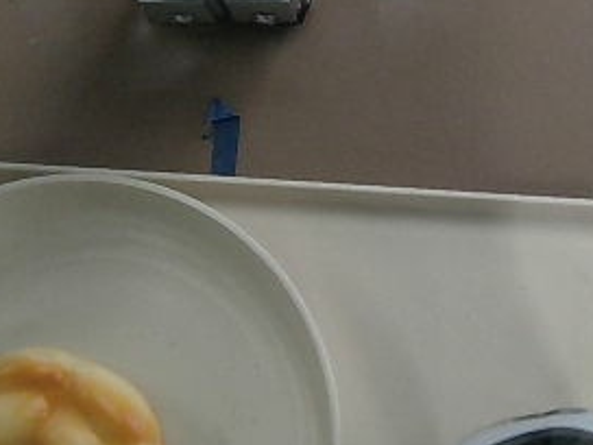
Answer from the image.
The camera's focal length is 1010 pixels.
**i need the depth for point (x=136, y=99)**
41.9 cm

**Could you estimate how far point (x=378, y=365) is from the camera?**
37.8 cm

**Let me know the depth of point (x=432, y=33).**
40.3 cm

**Which is further off, point (x=31, y=422) or point (x=129, y=33)?**
point (x=129, y=33)

**i need the depth for point (x=277, y=81)**
41.0 cm

**distance camera point (x=51, y=398)**
36.5 cm

**Give an estimate of the distance between point (x=378, y=365) and point (x=129, y=33).**
17.0 cm

